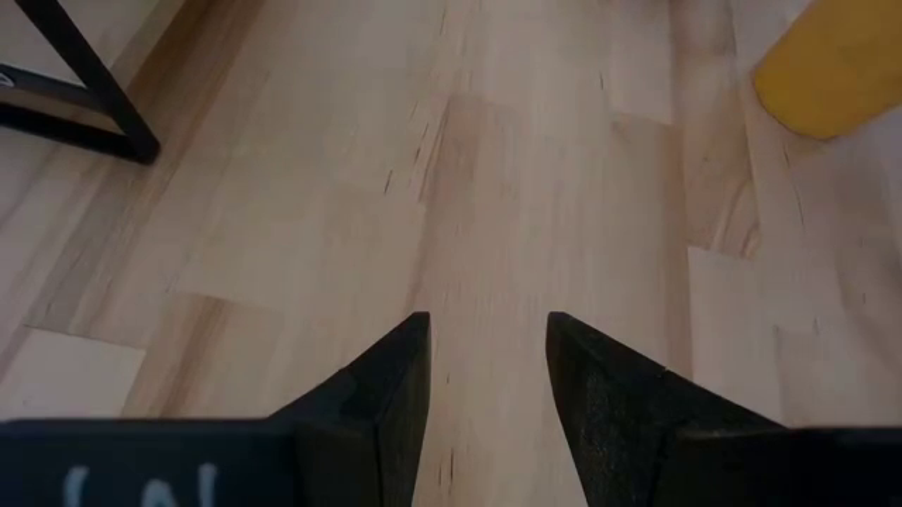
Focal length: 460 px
Q1. Along the approach axis only, how far from the fingertips to the black-framed rack at 102,97, in m? Tell me briefly.
A1. The black-framed rack at 102,97 is 0.075 m ahead.

Q2. How far does the black-framed rack at 102,97 sit to either side of the jaws, in m? Tell me briefly.
A2. 0.137 m left, more or less.

